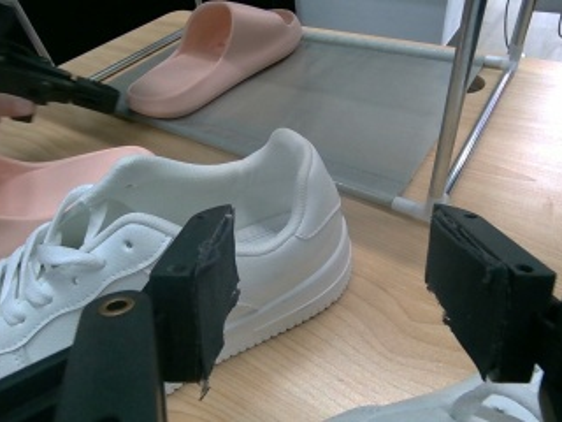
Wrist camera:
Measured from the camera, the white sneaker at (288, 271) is 19.9 cm away.
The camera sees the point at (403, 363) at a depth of 21.1 cm.
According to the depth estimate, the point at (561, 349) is 6.3 cm from the camera.
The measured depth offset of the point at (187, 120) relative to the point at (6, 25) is 10.7 cm.
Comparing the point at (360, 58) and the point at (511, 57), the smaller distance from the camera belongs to the point at (511, 57).
